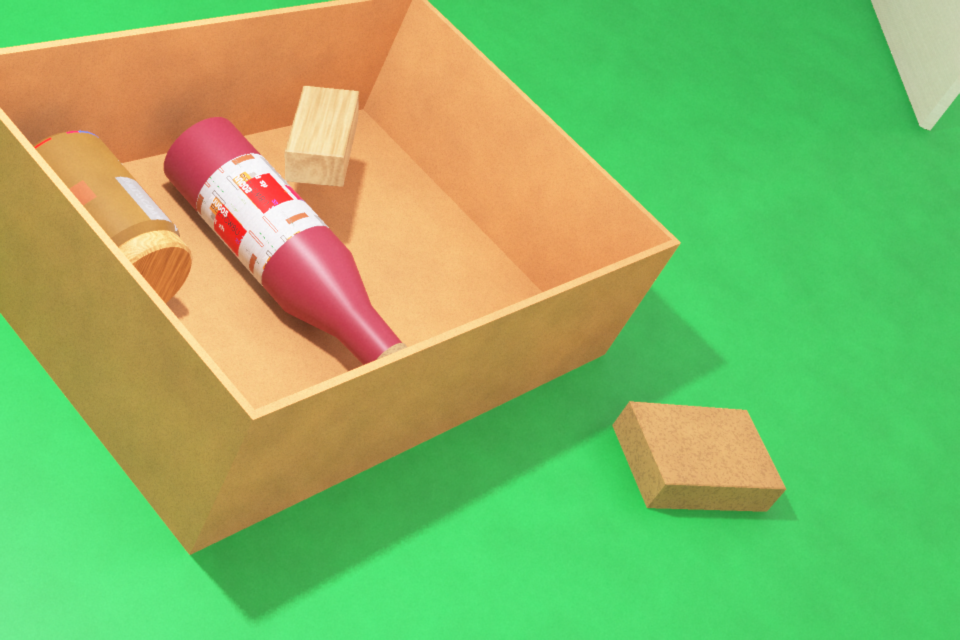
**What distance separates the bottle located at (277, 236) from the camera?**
Approximately 929 mm.

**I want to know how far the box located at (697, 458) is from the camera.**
Approximately 988 mm.

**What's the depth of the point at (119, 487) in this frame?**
I'd say 804 mm.

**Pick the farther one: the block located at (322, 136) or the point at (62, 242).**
The block located at (322, 136) is the more distant one.

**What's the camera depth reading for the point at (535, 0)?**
The depth is 1443 mm.

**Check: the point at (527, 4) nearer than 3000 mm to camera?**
Yes.

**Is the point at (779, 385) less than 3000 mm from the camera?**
Yes.

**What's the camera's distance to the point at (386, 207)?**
Maybe 1088 mm.

